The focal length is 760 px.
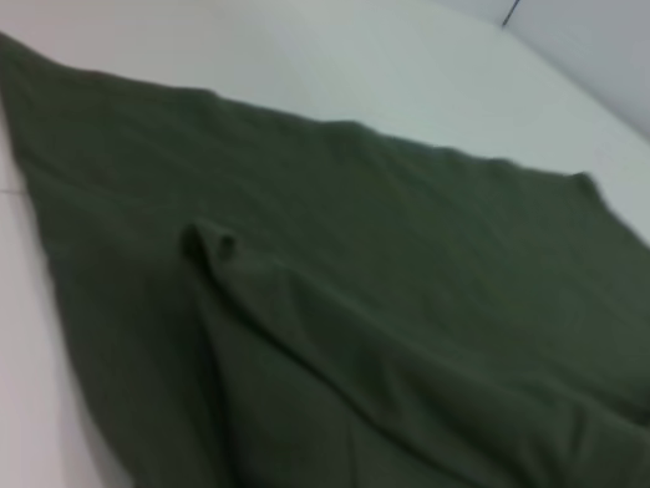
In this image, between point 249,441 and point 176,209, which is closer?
point 249,441

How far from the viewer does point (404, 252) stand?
446 mm

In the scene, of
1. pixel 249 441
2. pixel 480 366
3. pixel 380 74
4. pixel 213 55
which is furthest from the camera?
pixel 380 74

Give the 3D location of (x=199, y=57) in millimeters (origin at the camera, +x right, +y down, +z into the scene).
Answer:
(-92, -137, 563)

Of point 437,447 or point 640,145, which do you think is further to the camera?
point 640,145

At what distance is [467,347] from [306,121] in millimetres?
225

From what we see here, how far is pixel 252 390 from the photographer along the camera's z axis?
29.6cm

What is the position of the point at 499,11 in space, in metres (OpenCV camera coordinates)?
(0.273, -0.363, 1.188)

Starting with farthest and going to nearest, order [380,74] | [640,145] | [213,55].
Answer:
[640,145]
[380,74]
[213,55]

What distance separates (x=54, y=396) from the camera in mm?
260

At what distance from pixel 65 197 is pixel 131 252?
4.3 centimetres

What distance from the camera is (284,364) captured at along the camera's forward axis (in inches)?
12.38

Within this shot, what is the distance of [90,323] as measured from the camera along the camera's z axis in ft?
0.950

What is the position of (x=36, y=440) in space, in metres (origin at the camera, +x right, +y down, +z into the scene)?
(-0.091, 0.062, 0.244)

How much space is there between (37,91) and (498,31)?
0.890m

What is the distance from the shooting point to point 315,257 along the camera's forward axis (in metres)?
0.400

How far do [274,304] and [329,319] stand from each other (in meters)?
0.033

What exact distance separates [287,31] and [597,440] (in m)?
0.474

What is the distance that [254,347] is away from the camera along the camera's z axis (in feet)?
1.013

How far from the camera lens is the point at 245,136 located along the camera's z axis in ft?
1.577

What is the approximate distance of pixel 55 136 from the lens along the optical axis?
0.387 metres

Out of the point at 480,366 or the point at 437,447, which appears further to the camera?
the point at 480,366

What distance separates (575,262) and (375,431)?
29.1 cm
